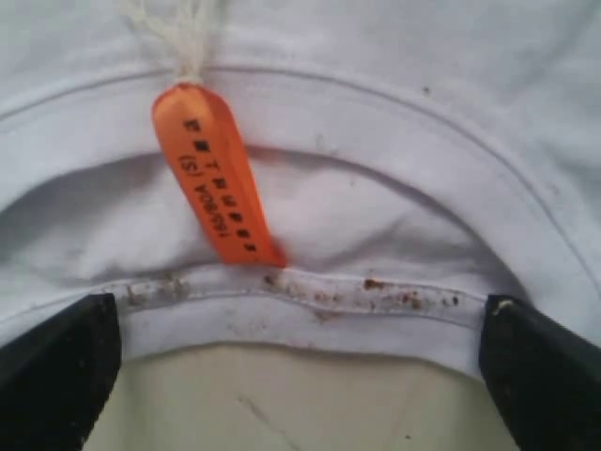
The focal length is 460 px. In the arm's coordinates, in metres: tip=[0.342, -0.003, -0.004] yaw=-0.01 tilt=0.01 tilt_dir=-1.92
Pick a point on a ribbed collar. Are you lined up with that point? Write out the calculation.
Ribbed collar: pixel (320, 305)
Going straight down, the gripper lands at: (305, 305)
Gap right in the image ≈ 0.004 m
Gap up in the image ≈ 0.001 m
Image right, in the arm's axes = (cos(yaw), sin(yaw)) = (cos(-0.01), sin(-0.01)) = (1.000, -0.010)
Image up, in the arm's axes = (-sin(yaw), cos(yaw)) = (0.010, 1.000)
Move = gap right × image right + gap up × image up = 0.004 × (1.000, -0.010) + 0.001 × (0.010, 1.000) = (0.004, 0.001) m
Target = tip + move = (0.342, -0.003) + (0.004, 0.001) = (0.346, -0.002) m
Distance to move = √(0.004² + 0.001²) = 0.004 m
Lined up (within 0.02 m)? 0.004 < 0.02, so yes
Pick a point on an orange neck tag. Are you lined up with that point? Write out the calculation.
Orange neck tag: pixel (215, 178)
Going straight down, the gripper lands at: (305, 305)
Gap right in the image ≈ -0.021 m
Gap up in the image ≈ 0.040 m
Image right, in the arm's axes = (cos(yaw), sin(yaw)) = (cos(-0.01), sin(-0.01)) = (1.000, -0.010)
Image up, in the arm's axes = (-sin(yaw), cos(yaw)) = (0.010, 1.000)
Move = gap right × image right + gap up × image up = -0.021 × (1.000, -0.010) + 0.040 × (0.010, 1.000) = (-0.021, 0.040) m
Target = tip + move = (0.342, -0.003) + (-0.021, 0.040) = (0.321, 0.037) m
Distance to move = √((-0.021)² + 0.040²) = 0.045 m
Lined up (within 0.02 m)? 0.045 ≥ 0.02, so no
